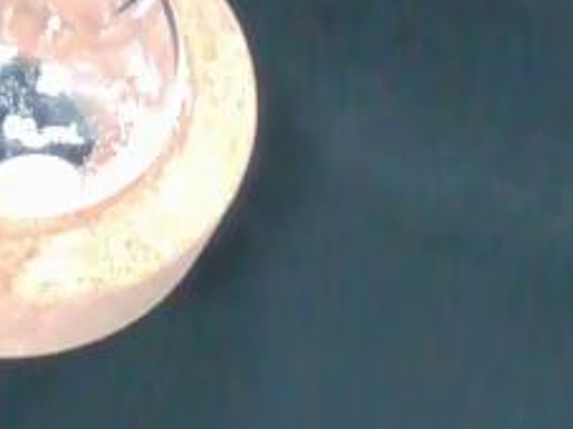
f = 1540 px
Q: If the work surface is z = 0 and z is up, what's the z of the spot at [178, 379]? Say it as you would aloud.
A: zero centimetres
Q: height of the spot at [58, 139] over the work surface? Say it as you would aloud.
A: three centimetres
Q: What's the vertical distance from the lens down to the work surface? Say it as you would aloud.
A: twenty-six centimetres
